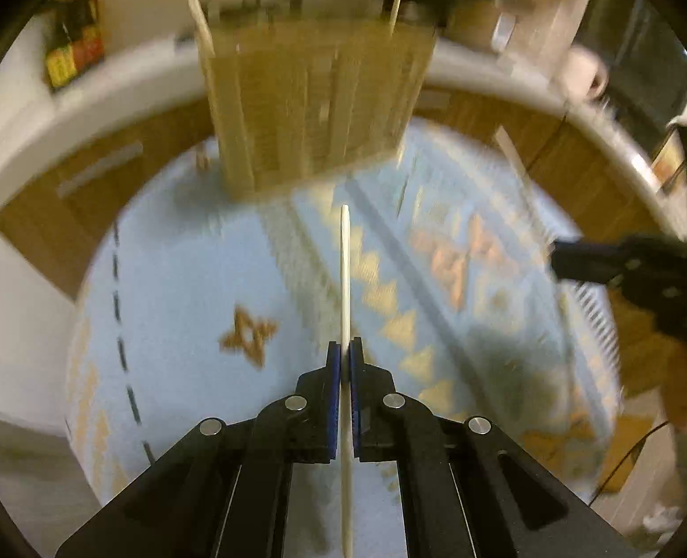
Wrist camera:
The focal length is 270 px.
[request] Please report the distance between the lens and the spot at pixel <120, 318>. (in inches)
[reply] It's about 6.4 inches away.
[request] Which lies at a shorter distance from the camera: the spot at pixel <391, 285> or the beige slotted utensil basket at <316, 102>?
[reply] The beige slotted utensil basket at <316, 102>.
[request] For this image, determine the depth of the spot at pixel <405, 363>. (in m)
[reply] Roughly 0.180 metres from the viewpoint.
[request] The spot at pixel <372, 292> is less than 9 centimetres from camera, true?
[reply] no
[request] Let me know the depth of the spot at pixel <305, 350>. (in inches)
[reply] The spot at pixel <305, 350> sits about 6.9 inches away.
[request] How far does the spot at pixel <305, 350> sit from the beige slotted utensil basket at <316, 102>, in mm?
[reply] Estimated: 169 millimetres.
